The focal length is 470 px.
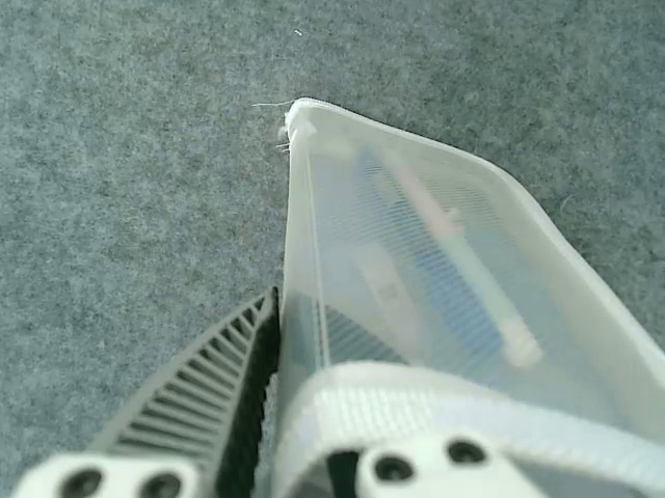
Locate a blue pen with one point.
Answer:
(457, 280)

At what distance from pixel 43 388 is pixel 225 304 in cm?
10.0

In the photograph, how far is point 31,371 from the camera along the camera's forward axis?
239mm

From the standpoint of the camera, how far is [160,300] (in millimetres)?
250

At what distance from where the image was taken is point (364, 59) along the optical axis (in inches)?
11.16

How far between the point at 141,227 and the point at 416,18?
206 mm

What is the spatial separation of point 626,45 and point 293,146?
23.6cm

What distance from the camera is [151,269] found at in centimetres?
25.1

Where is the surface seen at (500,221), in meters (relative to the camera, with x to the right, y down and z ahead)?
(0.096, -0.017, 0.271)

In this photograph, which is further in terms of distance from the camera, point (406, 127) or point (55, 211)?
point (406, 127)

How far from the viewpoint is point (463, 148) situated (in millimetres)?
286

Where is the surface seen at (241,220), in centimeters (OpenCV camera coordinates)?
(-5.1, -1.7, 26.0)

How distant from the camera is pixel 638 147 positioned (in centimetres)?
30.6

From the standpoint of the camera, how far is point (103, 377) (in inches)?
9.58

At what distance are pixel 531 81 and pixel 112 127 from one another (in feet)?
0.825

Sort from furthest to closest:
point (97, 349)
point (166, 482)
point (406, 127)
point (406, 127)
point (97, 349)
point (166, 482)

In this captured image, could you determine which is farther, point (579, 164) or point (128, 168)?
point (579, 164)

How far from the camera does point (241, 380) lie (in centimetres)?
9.7
